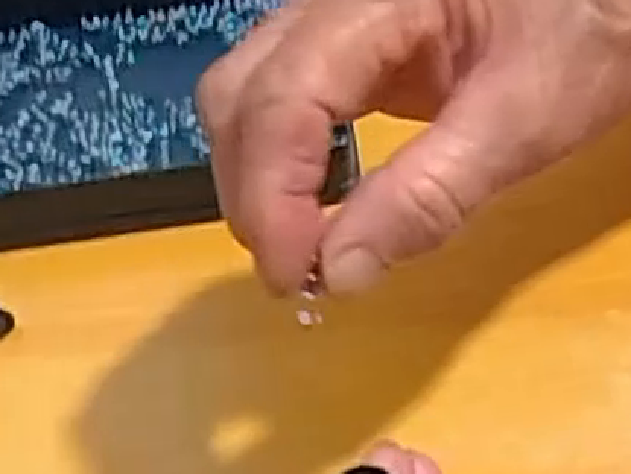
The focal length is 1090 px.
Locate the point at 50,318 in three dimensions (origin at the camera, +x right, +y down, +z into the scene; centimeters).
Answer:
(-9.3, 2.9, 39.1)

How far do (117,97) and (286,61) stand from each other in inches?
8.35

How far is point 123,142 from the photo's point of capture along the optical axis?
1.378 ft

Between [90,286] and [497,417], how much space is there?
0.15 m

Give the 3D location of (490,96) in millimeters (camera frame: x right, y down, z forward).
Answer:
(40, -32, 244)

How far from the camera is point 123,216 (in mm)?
399

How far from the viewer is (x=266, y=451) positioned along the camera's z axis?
356 mm

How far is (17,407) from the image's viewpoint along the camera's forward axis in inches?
14.59

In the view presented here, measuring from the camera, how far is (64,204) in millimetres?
391

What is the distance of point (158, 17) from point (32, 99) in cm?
6.1

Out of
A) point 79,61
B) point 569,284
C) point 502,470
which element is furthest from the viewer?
point 79,61

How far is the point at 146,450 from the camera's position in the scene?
0.36 m

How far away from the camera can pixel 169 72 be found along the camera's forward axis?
0.44m

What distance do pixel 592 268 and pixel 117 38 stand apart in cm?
21.3

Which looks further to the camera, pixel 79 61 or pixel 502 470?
pixel 79 61

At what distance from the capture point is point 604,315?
1.217 feet

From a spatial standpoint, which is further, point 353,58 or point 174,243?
point 174,243

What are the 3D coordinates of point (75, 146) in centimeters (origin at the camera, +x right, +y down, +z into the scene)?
(-9.1, -3.4, 42.1)

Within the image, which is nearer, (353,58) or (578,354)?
(353,58)

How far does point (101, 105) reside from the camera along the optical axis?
16.99 inches

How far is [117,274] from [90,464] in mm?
73

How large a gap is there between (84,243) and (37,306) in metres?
0.03

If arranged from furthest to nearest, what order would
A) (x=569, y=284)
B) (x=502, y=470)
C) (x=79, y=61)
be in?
1. (x=79, y=61)
2. (x=569, y=284)
3. (x=502, y=470)
